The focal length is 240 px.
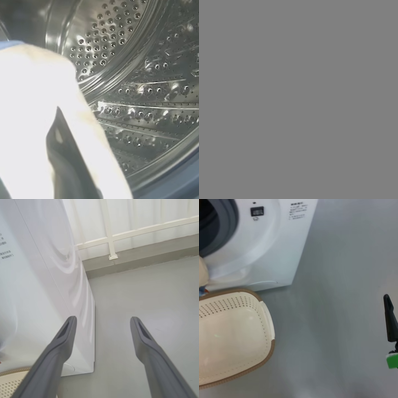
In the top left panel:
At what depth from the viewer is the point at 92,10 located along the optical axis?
16.25 inches

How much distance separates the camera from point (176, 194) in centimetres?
20.4

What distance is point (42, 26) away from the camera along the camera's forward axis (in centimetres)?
39.1

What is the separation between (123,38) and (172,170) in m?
0.292

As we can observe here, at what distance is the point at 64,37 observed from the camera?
16.61 inches

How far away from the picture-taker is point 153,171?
0.225m

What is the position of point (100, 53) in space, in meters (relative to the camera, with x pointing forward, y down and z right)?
(0.457, -0.086, 0.002)

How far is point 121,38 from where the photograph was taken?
453mm

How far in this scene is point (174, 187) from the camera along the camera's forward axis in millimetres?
208

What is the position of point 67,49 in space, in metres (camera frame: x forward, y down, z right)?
(0.434, -0.090, -0.057)

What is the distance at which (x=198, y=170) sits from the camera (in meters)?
0.201

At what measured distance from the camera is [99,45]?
0.449 m

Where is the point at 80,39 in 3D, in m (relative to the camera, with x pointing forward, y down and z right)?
(0.434, -0.108, -0.033)
